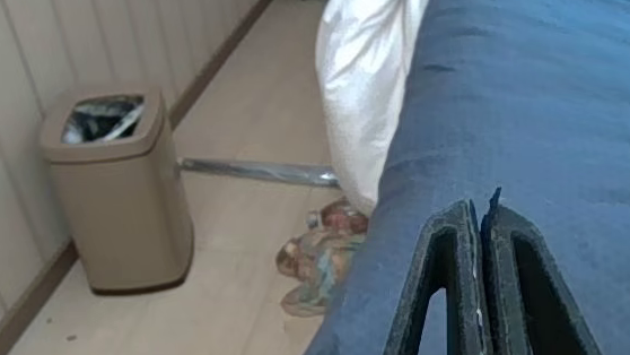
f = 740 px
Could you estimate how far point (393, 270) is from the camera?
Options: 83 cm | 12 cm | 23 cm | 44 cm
44 cm
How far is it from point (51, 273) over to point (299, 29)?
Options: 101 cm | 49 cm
101 cm
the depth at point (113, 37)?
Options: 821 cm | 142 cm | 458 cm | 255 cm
142 cm
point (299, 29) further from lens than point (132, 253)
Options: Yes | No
Yes
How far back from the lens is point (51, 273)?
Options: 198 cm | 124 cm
124 cm
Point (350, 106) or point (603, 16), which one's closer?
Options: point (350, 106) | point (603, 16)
point (603, 16)
